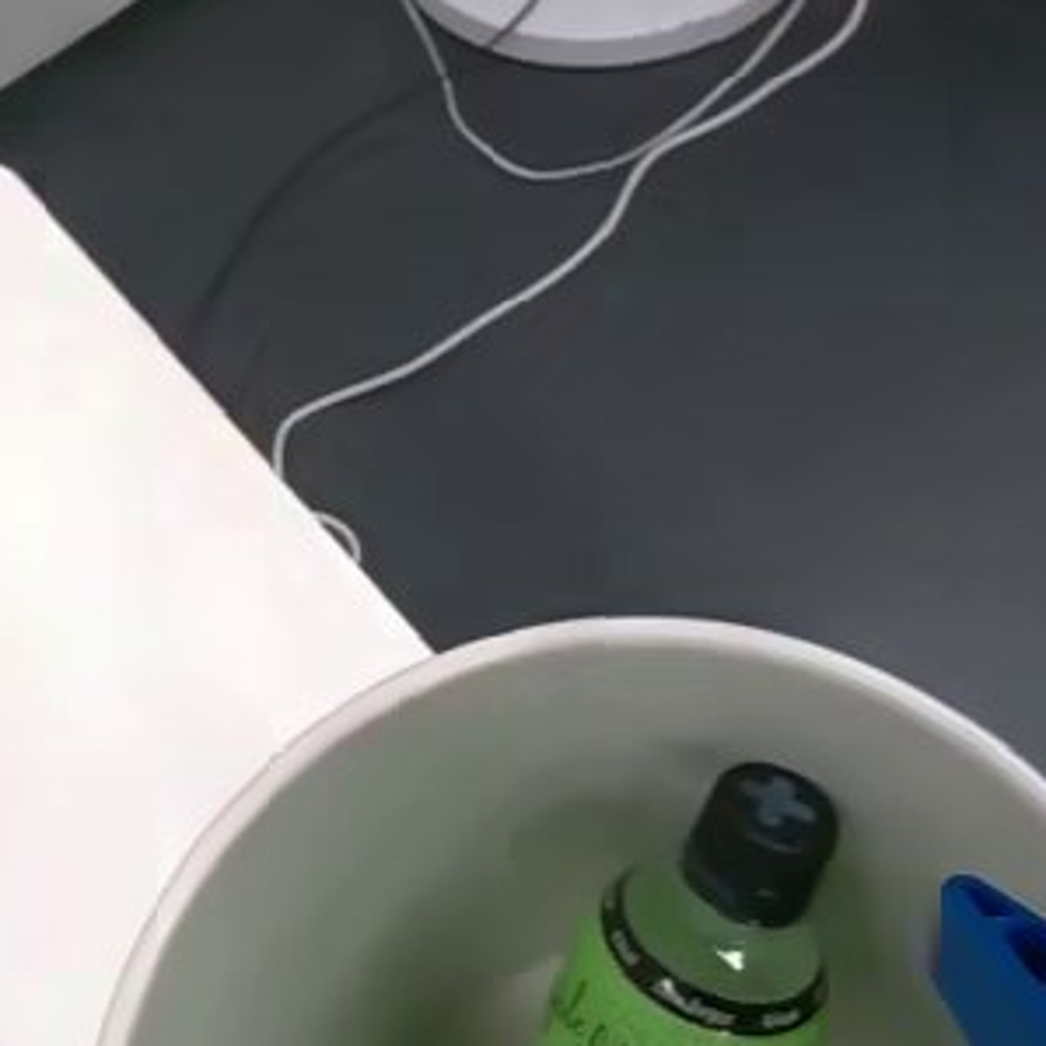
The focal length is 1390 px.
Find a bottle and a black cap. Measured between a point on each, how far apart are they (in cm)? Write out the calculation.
Bottle: pixel (680, 1026), depth: about 30.8 cm
Black cap: pixel (760, 848), depth: about 30.0 cm
Gap in the image plane: about 4.5 cm
Depth gap = 30.8 - 30.0 = 0.8 cm
Straight-line distance = sqrt(gap in the image plane^2 + depth gap^2) = sqrt(4.5^2 + 0.8^2) = 4.6 cm
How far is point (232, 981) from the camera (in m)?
0.300
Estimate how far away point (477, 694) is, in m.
0.297
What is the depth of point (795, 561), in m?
1.321
